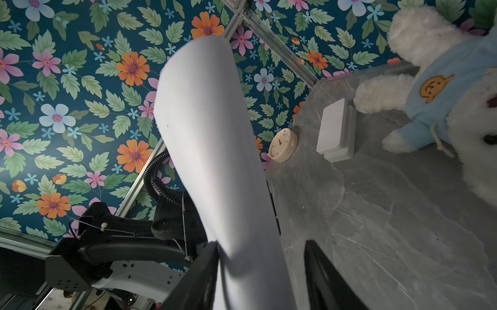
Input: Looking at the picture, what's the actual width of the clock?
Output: About 11.7 centimeters
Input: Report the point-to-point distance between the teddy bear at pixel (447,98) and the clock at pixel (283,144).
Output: About 43.8 centimeters
